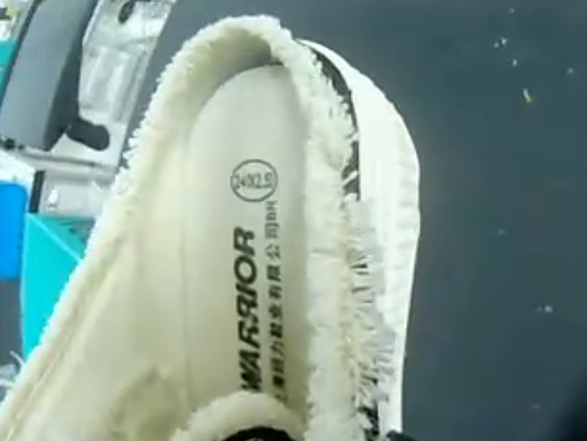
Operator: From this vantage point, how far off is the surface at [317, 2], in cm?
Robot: 43.5cm
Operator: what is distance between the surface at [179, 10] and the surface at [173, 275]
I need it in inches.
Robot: 26.1in
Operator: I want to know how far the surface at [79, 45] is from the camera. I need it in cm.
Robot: 100.0cm
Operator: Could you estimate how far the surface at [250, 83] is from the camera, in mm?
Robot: 107mm
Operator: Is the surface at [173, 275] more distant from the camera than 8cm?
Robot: yes
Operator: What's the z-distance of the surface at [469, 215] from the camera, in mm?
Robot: 311mm
